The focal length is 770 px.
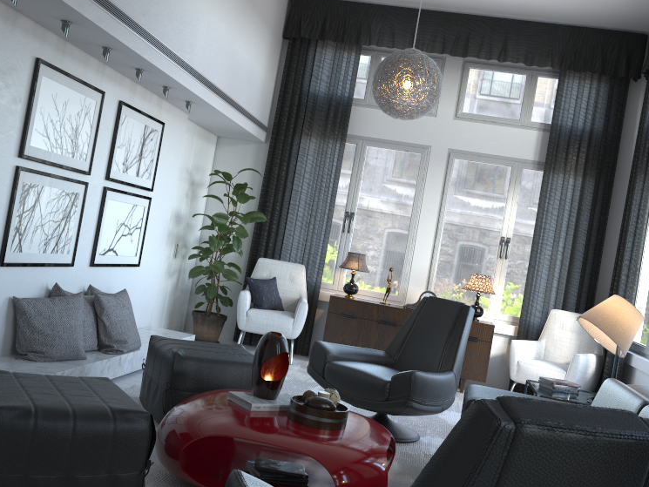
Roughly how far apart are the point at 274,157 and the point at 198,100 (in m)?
1.82

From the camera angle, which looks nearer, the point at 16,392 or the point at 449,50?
the point at 16,392

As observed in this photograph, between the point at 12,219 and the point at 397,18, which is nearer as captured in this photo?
the point at 12,219

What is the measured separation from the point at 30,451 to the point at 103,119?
283cm

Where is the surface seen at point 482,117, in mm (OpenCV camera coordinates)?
(1427, -1146, 7007)

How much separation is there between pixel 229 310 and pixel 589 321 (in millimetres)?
3836

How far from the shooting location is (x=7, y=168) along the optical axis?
3824 mm

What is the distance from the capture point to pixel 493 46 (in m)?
6.83

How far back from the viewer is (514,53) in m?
6.81

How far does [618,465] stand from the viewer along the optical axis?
1.31 m

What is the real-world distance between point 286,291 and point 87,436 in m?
4.52

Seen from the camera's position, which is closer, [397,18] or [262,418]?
[262,418]

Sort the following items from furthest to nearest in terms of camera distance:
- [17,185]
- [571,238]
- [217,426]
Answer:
[571,238] → [17,185] → [217,426]

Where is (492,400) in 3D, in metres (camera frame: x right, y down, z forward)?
(0.28, 0.26, 1.29)

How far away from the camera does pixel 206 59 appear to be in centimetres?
529

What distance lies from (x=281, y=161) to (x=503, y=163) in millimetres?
2012

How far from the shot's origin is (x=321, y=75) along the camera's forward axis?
281 inches

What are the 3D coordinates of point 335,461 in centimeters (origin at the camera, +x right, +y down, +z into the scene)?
(4, 79, 283)

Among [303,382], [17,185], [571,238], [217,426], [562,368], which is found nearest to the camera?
[217,426]

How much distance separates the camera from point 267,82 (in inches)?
275

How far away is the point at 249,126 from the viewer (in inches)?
261

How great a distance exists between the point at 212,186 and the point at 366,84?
175cm

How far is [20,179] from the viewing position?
3932 millimetres
